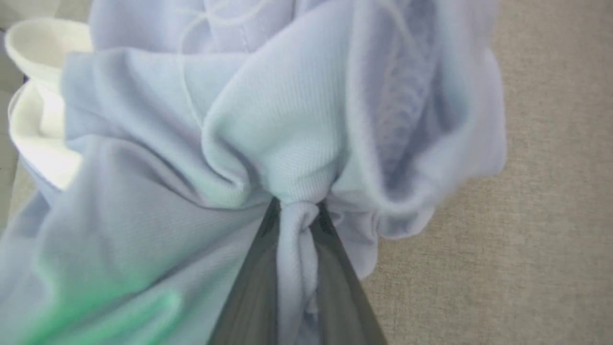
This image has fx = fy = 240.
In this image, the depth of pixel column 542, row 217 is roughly 4.9 inches.
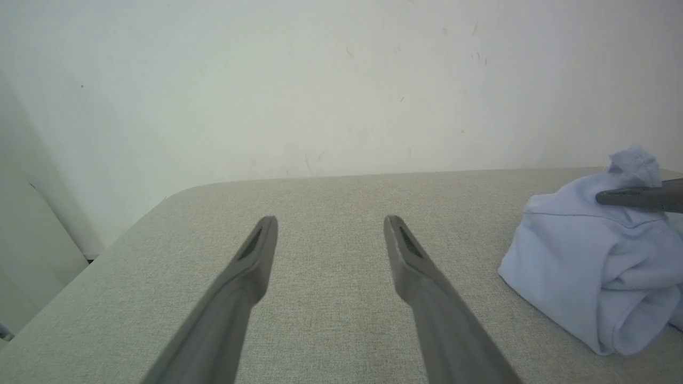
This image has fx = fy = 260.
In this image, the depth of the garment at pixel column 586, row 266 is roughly 7.7 inches.
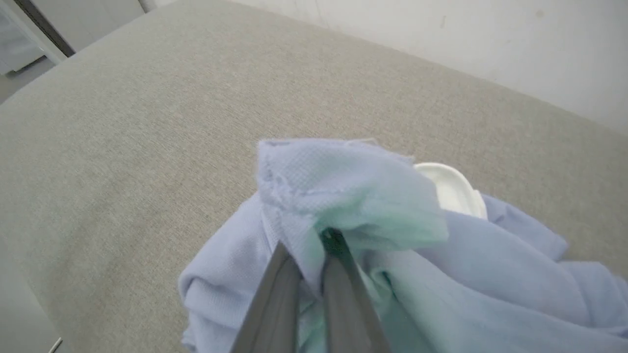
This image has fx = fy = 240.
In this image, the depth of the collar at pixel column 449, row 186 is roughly 5.9 inches.
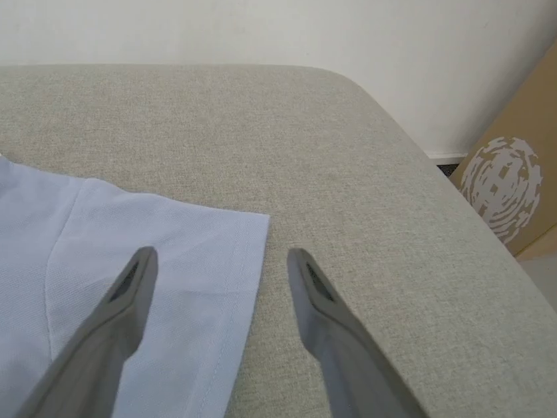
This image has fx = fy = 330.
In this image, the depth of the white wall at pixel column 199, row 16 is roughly 19.1 inches.
